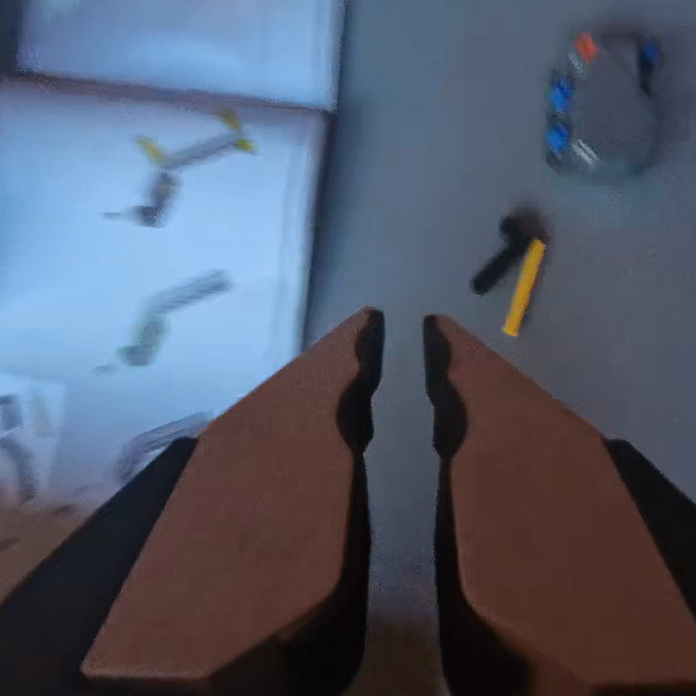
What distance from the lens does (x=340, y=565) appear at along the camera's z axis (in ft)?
0.246

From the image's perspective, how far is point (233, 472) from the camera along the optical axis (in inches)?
3.54

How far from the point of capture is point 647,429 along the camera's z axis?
0.805 ft

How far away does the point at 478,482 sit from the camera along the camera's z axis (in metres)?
0.087

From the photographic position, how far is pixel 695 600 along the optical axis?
67 millimetres

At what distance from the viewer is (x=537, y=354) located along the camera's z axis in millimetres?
254

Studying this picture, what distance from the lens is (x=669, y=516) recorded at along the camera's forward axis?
7.8 centimetres

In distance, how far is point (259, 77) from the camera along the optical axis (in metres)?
0.275
